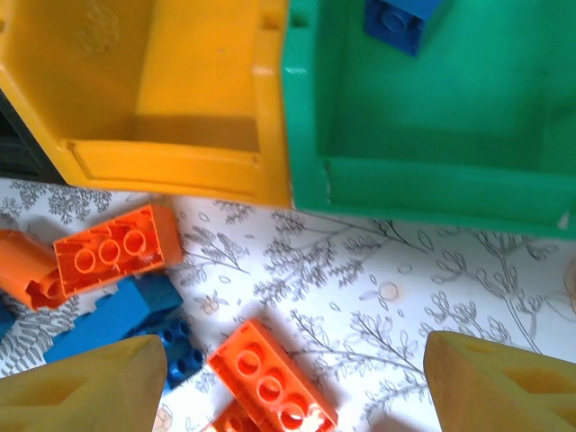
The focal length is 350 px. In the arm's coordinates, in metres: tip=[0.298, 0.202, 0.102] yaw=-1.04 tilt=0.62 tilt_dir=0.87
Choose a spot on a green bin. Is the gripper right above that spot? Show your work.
Green bin: at (432, 184)
Where the gripper would land: (333, 308)
Error right in the picture ≈ 0.044 m
Error up in the picture ≈ 0.052 m
Picture right, in the arm's axes = (cos(yaw), sin(yaw)) = (cos(-1.04), sin(-1.04)) = (0.506, -0.862)
Picture up, in the arm's axes = (-sin(yaw), cos(yaw)) = (0.862, 0.506)
Move = error right × picture right + error up × picture up = 0.044 × (0.506, -0.862) + 0.052 × (0.862, 0.506) = (0.067, -0.012) m
New position = tip + move = (0.298, 0.202) + (0.067, -0.012) = (0.365, 0.190) m
Distance to move = √(0.067² + (-0.012)²) = 0.068 m
Lined up (within 0.02 m)? 0.068 ≥ 0.02, so no
